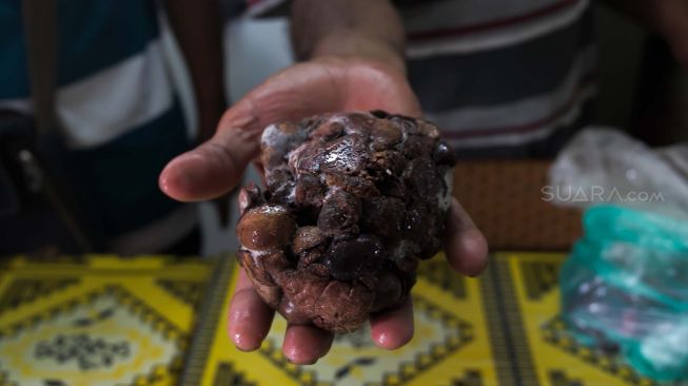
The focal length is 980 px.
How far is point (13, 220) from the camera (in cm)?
66.7
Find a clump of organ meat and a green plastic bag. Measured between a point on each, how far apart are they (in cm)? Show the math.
Clump of organ meat: at (345, 214), depth ≈ 43.3 cm
Green plastic bag: at (631, 288), depth ≈ 61.7 cm
Gap across the image ≈ 18.8 cm
Depth gap = 61.7 - 43.3 = 18.4 cm
Distance = sqrt(gap across the image^2 + depth gap^2) = sqrt(18.8^2 + 18.4^2) = 26.3 cm
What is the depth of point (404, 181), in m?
0.456
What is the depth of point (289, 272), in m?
0.439
